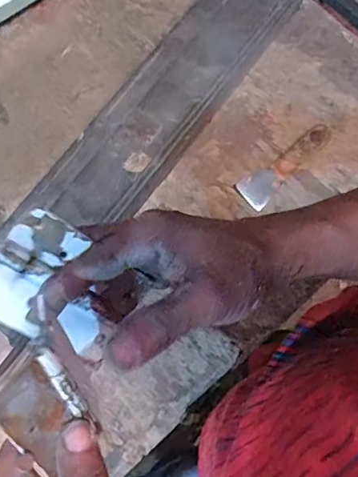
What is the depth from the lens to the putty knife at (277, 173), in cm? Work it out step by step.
Edge pixels: (245, 201), (322, 124)
Physical size across the line of sight ≈ 14.4 cm
Size in the image = √((322 - 245)² + (201 - 124)²) = 109 px
Focal length ≈ 510 px
Distance from the camera = focal length × physical size / size in the image = 510 × 14.4 / 109 = 67.4 cm
